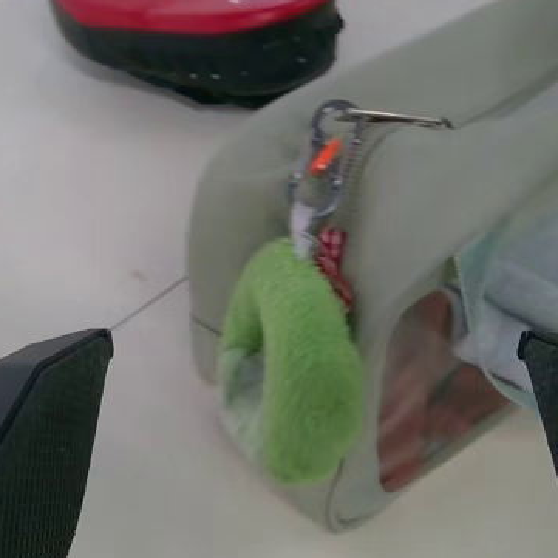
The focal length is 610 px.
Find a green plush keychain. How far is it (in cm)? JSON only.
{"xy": [294, 362], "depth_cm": 14.5}
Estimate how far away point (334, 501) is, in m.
0.221
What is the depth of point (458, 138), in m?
0.162
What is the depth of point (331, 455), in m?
0.150
